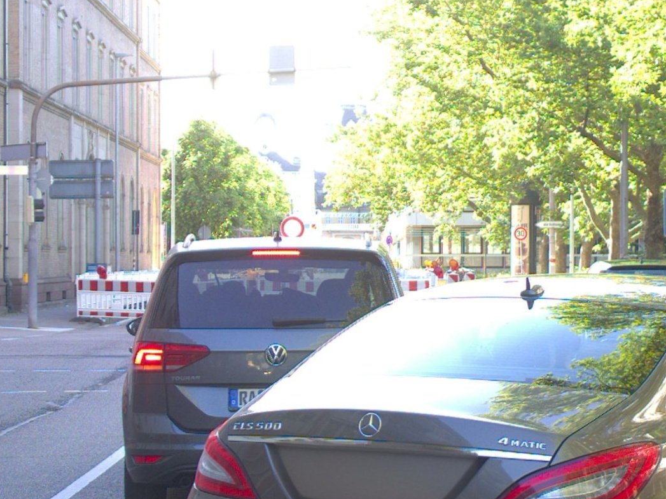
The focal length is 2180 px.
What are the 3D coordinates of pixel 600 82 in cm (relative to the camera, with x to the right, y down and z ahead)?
(807, -499, 6568)

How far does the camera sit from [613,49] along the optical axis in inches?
2553

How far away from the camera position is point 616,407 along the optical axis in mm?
6909

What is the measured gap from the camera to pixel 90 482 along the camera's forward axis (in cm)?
1464

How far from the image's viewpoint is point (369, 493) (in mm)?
6910

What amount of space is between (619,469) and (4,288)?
47.4m

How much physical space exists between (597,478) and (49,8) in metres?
54.2

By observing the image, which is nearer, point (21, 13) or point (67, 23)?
point (21, 13)

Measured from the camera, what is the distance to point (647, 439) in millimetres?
6939

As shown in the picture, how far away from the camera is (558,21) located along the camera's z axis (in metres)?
65.2

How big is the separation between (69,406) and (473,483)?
15876 millimetres

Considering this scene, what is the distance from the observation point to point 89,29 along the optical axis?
66.9m

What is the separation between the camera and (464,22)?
72.6m

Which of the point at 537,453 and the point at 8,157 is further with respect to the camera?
the point at 8,157

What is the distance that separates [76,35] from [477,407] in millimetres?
58064

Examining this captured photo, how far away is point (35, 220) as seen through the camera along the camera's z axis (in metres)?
56.9

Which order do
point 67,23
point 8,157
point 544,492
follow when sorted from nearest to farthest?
point 544,492
point 8,157
point 67,23

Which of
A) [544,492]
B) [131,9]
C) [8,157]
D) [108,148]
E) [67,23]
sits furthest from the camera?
[131,9]

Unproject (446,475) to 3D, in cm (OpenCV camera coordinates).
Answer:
(36, 71, 681)

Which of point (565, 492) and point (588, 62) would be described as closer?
point (565, 492)

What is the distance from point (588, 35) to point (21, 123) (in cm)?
1818

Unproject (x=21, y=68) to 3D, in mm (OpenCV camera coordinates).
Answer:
(-7994, -4629, 56273)

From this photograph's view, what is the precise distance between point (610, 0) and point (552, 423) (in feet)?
166
